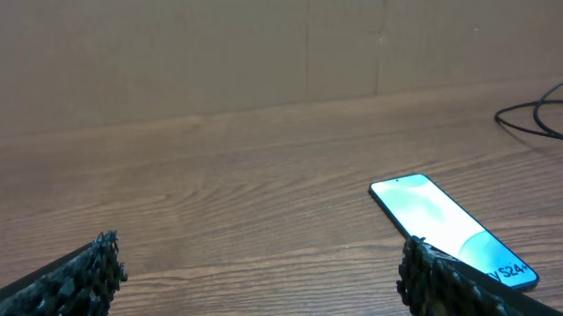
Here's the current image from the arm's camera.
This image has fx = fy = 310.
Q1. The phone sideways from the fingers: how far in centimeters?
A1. 17 right

